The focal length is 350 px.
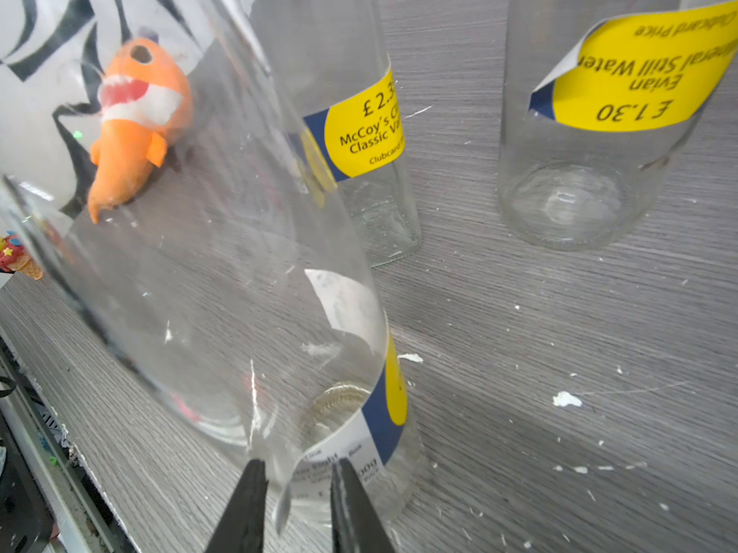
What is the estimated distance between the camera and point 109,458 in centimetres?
22.5

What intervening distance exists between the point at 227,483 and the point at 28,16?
22.0 cm

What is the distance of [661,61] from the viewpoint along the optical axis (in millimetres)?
126

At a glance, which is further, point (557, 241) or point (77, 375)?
point (77, 375)

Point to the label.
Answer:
[363, 447]

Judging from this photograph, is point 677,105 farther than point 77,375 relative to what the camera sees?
No

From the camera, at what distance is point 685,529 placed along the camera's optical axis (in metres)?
0.156

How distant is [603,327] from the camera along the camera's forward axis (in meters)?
0.197

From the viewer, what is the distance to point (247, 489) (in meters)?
0.076

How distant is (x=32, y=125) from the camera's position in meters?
0.054

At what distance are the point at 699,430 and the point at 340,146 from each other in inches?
7.24

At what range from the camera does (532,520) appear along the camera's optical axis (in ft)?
0.541

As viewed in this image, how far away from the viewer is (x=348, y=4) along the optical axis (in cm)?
12.0

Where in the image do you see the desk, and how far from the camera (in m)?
(633, 393), 0.181 m

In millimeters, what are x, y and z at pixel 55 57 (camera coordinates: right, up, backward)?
(-54, 36, -51)

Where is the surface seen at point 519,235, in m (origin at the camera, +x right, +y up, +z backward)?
(0.086, 0.023, -0.228)

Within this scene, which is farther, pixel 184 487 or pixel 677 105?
pixel 184 487

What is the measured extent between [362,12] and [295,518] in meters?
0.219

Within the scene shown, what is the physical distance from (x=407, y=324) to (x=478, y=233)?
73 mm
